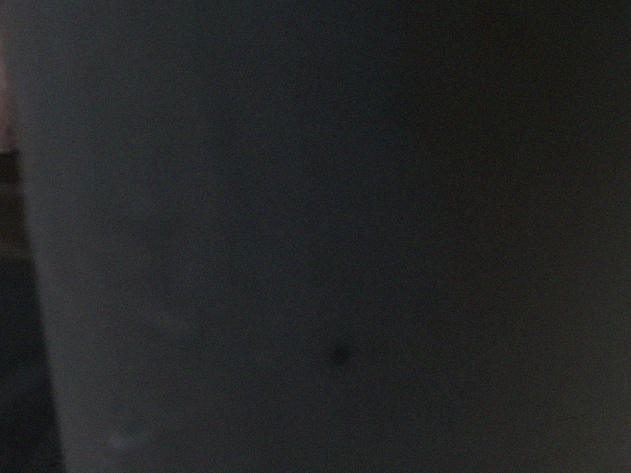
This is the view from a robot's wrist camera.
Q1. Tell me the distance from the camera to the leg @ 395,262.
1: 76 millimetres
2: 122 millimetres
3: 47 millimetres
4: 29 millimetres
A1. 3

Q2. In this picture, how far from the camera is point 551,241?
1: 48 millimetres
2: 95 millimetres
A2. 1

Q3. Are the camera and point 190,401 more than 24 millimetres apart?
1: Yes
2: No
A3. 1

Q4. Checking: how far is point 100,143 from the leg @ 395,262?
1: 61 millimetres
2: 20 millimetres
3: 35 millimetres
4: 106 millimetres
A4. 2

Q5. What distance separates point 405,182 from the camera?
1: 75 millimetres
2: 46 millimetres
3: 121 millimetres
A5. 2

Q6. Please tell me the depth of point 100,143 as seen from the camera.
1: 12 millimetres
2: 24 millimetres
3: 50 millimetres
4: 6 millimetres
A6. 3

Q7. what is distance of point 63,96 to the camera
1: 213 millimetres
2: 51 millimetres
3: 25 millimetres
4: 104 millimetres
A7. 2

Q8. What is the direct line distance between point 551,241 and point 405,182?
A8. 9 millimetres

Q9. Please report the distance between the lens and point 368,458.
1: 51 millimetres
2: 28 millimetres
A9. 1

